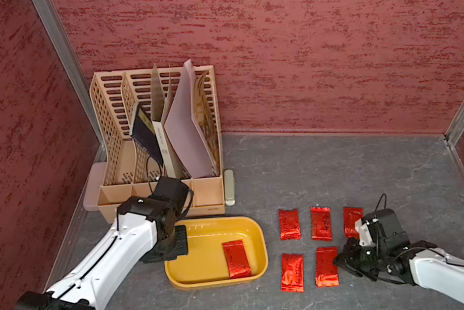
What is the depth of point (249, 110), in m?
1.187
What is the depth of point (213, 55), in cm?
103.7
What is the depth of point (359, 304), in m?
0.880
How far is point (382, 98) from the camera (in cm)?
115.9
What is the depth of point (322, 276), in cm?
89.8
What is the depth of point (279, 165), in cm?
115.9
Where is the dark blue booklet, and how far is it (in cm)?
(142, 133), 99.9 cm
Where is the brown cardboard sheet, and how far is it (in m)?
(156, 89), 1.013 m
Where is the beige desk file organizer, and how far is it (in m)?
(156, 125), 0.841 m
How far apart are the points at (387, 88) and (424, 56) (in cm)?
13.8
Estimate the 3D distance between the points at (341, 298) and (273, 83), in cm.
63.7
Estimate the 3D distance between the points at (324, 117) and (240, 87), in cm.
30.1
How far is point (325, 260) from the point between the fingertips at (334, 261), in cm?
2.5
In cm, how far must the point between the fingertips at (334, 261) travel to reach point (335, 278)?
4.3
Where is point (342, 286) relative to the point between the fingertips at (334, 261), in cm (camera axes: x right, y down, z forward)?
2.0, 6.1, -0.2
